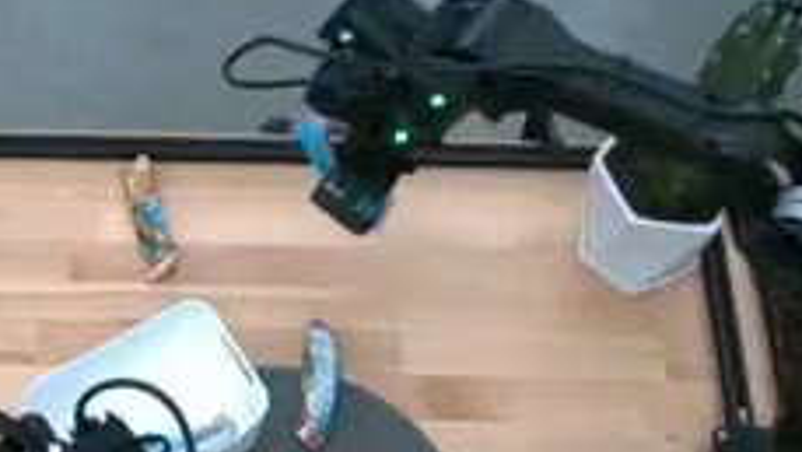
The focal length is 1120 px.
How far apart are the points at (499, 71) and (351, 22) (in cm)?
12.8
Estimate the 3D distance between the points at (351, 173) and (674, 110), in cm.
26.5
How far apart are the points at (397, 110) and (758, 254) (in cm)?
29.2
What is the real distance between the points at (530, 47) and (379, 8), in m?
0.123
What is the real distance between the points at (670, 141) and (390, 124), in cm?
23.4
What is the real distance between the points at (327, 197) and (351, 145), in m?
0.081
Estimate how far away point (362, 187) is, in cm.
90.5
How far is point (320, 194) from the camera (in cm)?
89.8
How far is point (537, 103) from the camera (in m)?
0.782
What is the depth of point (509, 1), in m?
0.780
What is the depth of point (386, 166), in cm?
93.8
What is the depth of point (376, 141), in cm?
91.8
